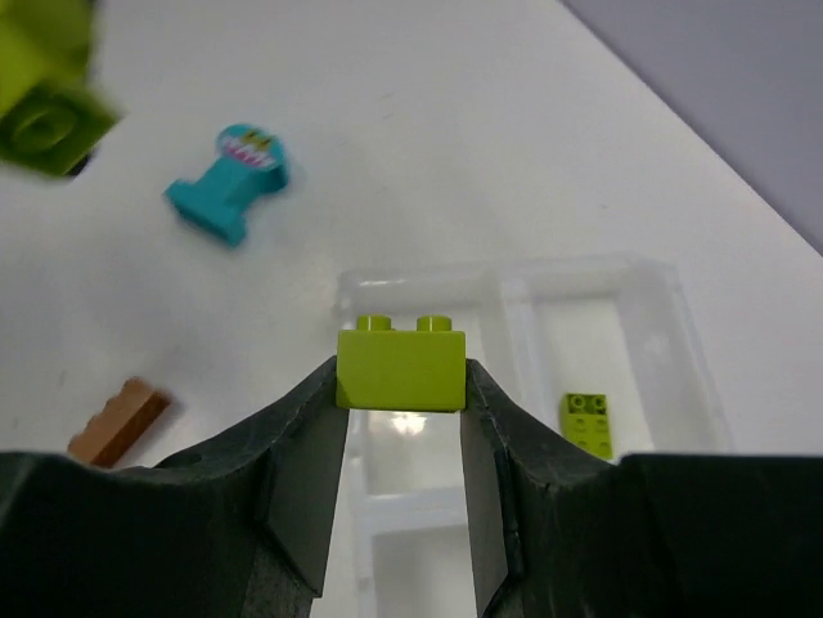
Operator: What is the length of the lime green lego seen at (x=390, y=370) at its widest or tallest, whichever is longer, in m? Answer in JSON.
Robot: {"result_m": 0.031}
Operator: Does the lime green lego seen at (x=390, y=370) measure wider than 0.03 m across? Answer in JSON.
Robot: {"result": false}
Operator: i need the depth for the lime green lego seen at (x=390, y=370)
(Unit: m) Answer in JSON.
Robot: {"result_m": 0.122}
